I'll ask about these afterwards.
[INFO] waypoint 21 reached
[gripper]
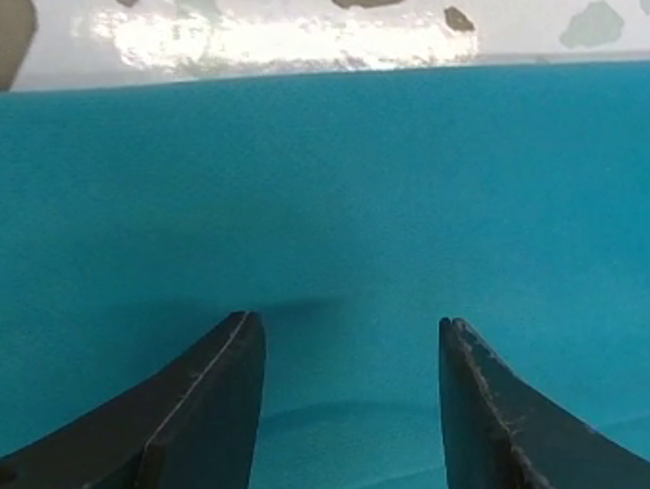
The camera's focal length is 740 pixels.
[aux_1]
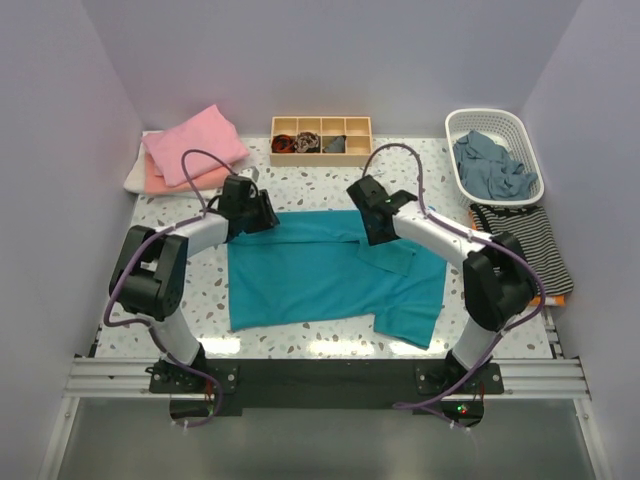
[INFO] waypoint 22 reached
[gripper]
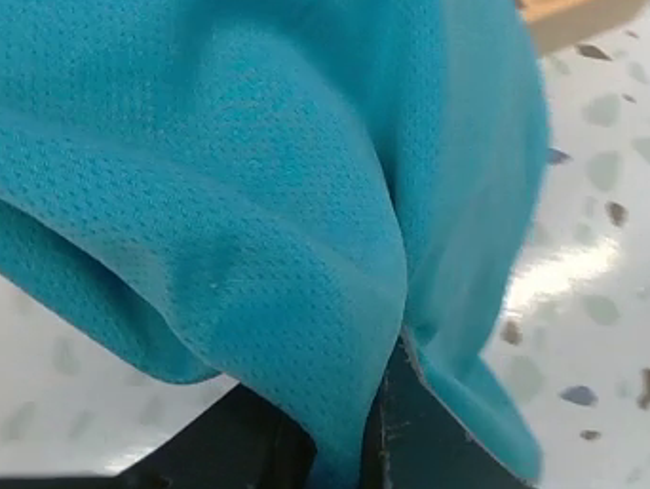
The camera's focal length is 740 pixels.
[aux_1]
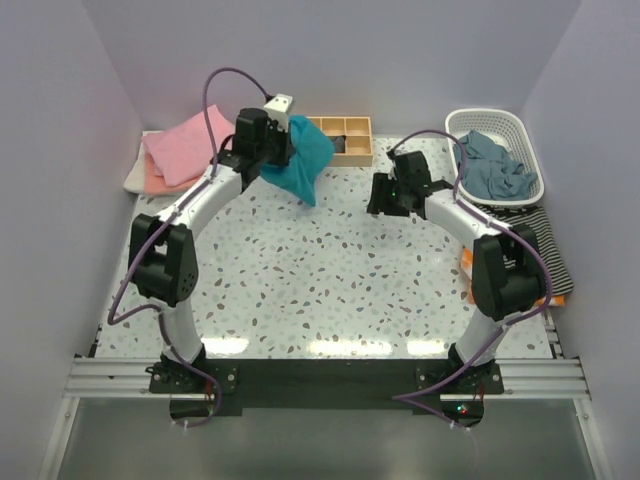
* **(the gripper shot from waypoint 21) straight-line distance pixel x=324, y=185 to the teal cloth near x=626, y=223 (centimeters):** 9
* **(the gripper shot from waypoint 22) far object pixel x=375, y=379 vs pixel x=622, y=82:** pixel x=622, y=82
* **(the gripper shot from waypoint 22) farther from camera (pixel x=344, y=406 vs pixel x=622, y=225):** pixel x=622, y=225
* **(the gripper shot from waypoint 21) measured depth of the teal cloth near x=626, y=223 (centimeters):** 20
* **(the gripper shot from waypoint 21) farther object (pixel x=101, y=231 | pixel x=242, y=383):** pixel x=101, y=231
